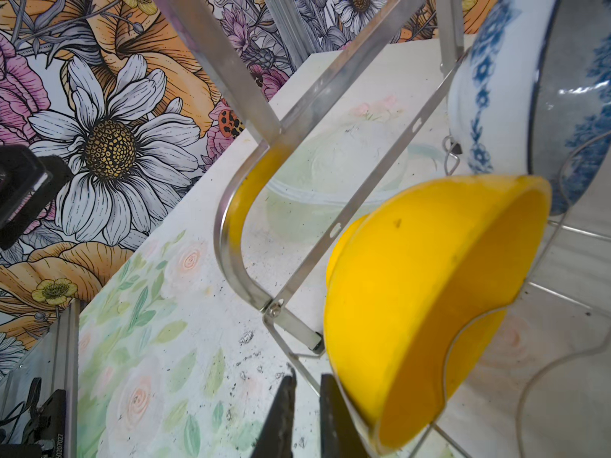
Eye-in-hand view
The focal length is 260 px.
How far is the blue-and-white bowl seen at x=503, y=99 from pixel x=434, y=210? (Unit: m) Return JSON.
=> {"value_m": 0.060}
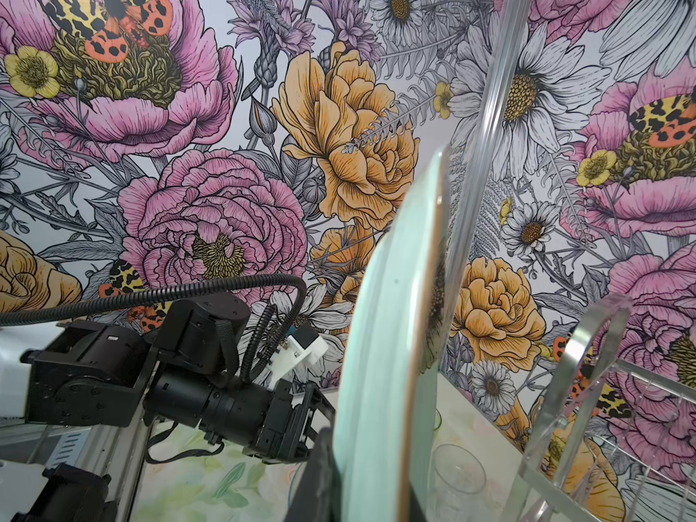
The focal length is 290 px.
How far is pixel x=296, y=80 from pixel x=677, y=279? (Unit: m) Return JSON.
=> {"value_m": 0.690}
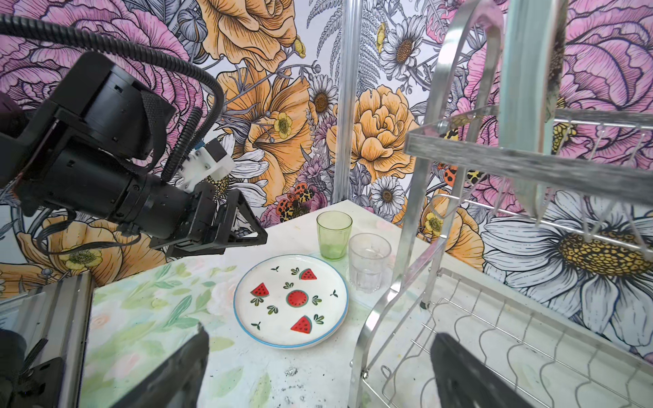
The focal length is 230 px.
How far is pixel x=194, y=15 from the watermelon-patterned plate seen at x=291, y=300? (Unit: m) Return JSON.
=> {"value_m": 0.554}
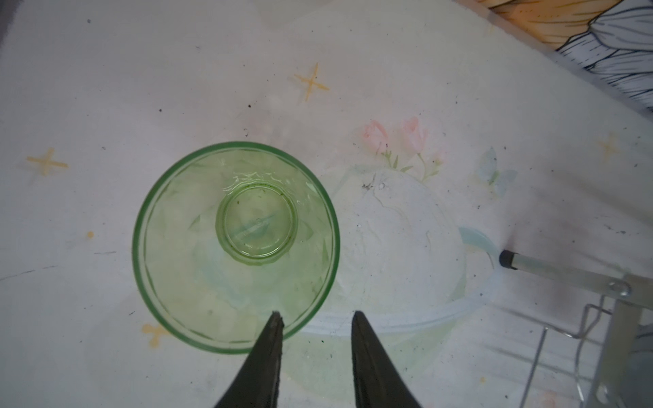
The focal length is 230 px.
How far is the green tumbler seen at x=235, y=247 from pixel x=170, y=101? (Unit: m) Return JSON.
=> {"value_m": 0.114}
